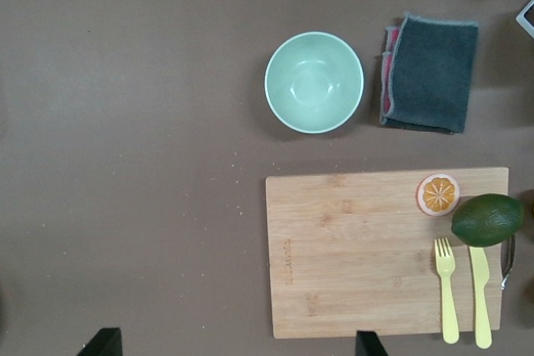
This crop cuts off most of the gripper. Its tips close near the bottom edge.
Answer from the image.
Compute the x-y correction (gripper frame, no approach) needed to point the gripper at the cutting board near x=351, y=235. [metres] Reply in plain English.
Move the gripper 0.130 metres to the right and 0.040 metres down.
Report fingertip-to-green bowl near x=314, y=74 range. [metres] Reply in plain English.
I estimate 0.419 metres.
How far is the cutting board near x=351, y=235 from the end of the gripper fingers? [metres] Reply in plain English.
I'd put it at 0.407 metres.
